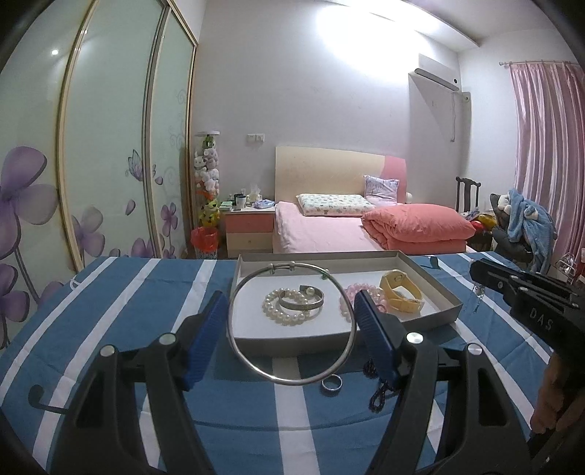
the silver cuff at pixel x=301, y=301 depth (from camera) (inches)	12.7
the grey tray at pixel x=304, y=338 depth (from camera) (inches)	8.5
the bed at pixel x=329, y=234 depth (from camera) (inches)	59.1
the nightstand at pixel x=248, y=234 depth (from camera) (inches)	79.4
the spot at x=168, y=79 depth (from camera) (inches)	49.1
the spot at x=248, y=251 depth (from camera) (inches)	81.6
